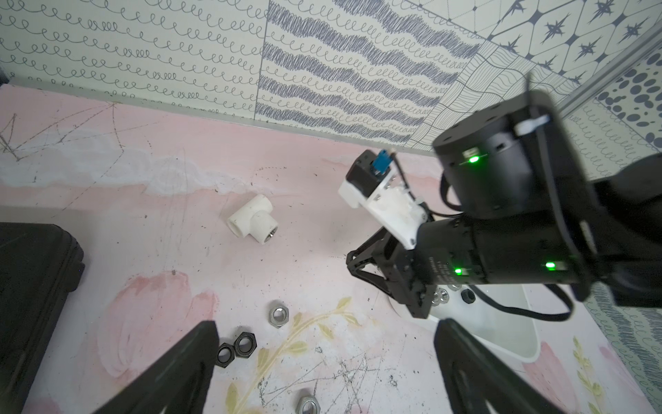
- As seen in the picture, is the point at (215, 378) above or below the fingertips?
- In the picture, the point at (215, 378) is below the fingertips.
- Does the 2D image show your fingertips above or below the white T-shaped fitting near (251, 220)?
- In the 2D image, the fingertips are below the white T-shaped fitting near (251, 220).
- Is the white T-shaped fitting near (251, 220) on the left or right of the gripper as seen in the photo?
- In this image, the white T-shaped fitting near (251, 220) sits on the gripper's left.
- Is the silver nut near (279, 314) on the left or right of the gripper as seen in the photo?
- In this image, the silver nut near (279, 314) sits on the gripper's left.
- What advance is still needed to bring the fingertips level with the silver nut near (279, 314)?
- The gripper's remaining advance to be level with the silver nut near (279, 314) is 14.5 centimetres.
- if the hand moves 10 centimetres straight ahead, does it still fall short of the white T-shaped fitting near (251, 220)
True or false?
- true
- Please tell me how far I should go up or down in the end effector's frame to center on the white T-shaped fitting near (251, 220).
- In the gripper's own frame, the vertical correction needed to align with the white T-shaped fitting near (251, 220) is 8.2 centimetres down.
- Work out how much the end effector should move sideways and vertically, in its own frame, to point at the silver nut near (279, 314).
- In the tool frame, pointing the fingers straight at the silver nut near (279, 314) calls for a shift of 6.2 centimetres left and 16.9 centimetres down.
